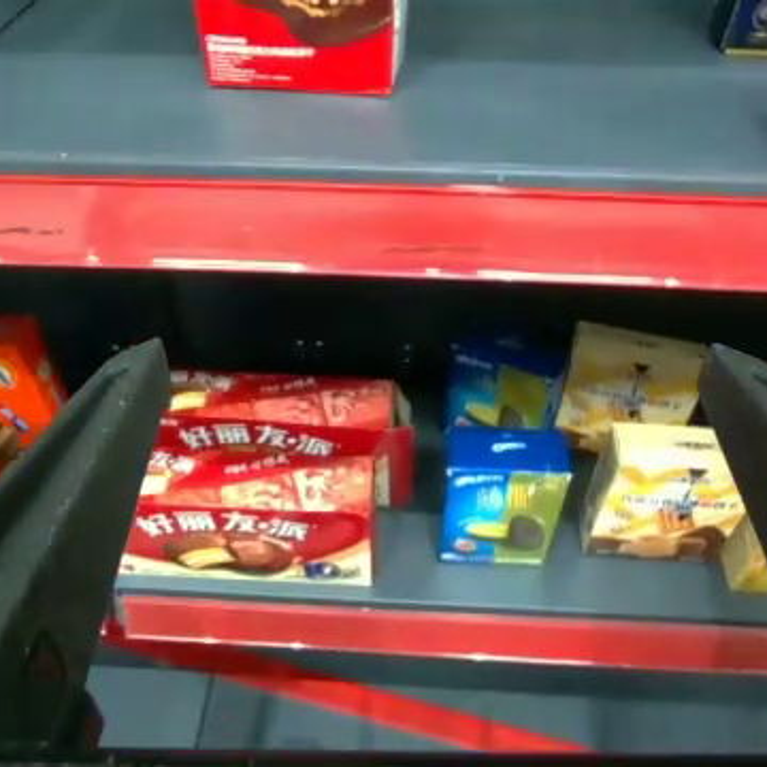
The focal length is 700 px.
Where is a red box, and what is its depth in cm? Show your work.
Location: (280, 43)
Endpoints: (203, 47), (401, 47)
Span in the image = 401 - 203 = 198 px
Physical span ~ 10.2 cm
Depth = focal length * physical span / span in the image = 700 * 10.2 / 198 = 36.1 cm
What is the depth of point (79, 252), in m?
0.325
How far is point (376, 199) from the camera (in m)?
0.307
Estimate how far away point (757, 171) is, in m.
0.313
